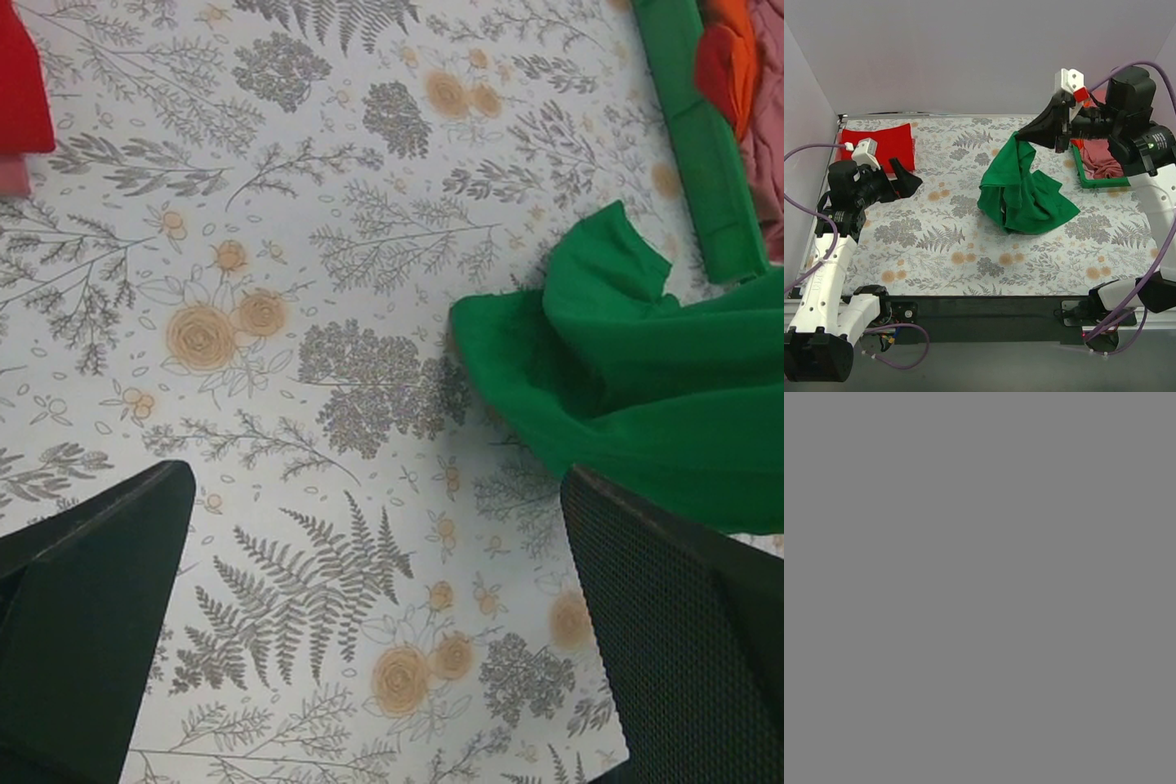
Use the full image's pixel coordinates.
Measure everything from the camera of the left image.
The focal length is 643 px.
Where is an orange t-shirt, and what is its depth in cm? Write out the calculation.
Location: (729, 56)
Edge pixels: (695, 70), (758, 70)
Apparent size = 758 − 695 = 63 px
Actual size ≈ 5.7 cm
Distance = focal length × actual size / apparent size = 643 × 5.7 / 63 = 58.2 cm
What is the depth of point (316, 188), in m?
0.425
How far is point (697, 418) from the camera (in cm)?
32.8
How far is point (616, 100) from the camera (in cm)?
61.1
